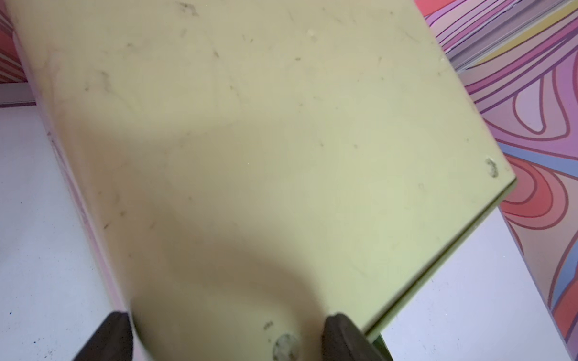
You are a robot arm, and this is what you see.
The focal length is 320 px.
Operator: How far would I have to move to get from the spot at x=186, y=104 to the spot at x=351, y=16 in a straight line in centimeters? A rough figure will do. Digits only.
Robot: 9
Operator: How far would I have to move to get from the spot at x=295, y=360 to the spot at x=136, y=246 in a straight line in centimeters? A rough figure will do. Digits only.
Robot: 5
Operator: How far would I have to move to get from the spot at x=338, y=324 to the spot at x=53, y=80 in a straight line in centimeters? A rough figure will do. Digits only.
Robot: 11
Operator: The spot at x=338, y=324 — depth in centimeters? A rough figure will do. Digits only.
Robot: 10
